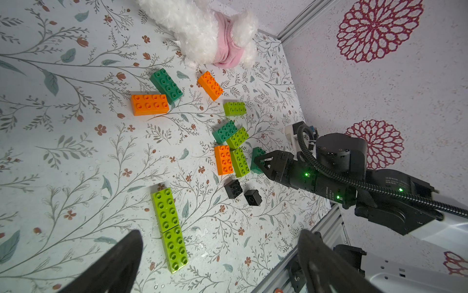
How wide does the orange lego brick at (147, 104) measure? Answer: About 3.7 cm
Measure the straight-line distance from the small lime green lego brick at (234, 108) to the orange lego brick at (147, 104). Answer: About 22.0 cm
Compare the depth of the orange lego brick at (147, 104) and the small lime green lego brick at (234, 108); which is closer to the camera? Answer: The orange lego brick
